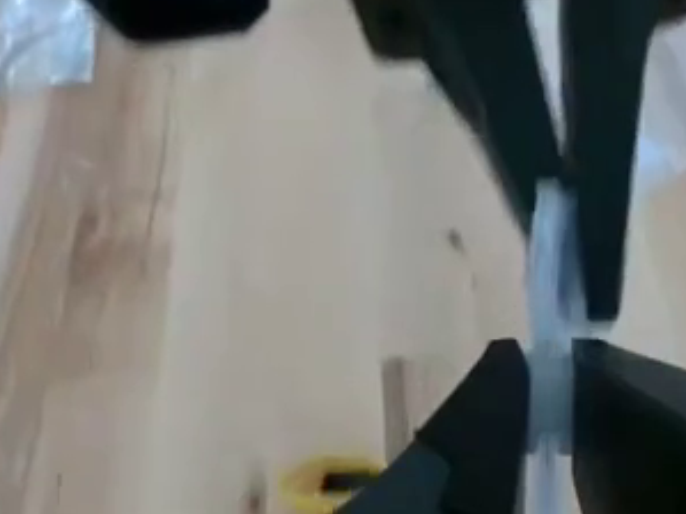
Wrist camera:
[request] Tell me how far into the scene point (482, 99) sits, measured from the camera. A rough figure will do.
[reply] I'd estimate 12 centimeters.
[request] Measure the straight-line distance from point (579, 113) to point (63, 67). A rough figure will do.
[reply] I'd say 36 centimeters.
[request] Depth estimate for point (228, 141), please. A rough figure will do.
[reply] 38 centimeters.
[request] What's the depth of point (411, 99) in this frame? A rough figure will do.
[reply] 39 centimeters or so.
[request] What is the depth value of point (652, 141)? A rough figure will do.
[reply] 37 centimeters, roughly.
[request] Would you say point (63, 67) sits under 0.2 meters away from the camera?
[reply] no
